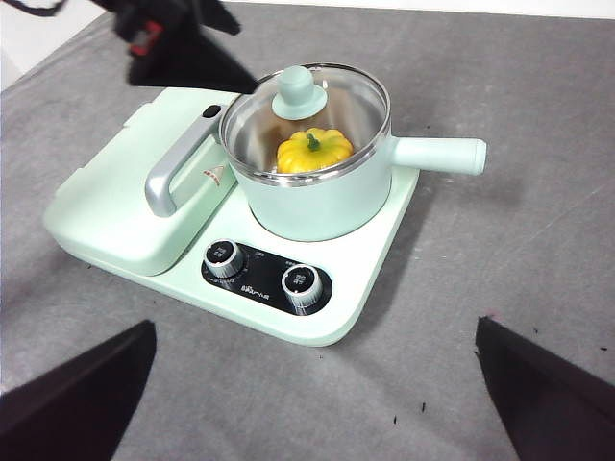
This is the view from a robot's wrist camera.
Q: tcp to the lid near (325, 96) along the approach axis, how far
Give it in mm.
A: 291 millimeters
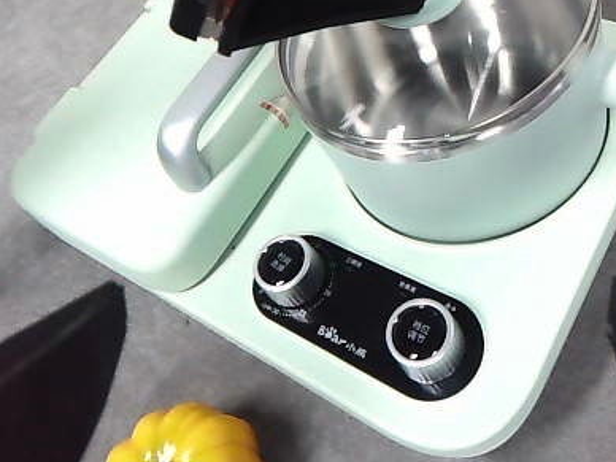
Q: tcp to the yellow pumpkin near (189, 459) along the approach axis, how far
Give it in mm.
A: 165 millimeters
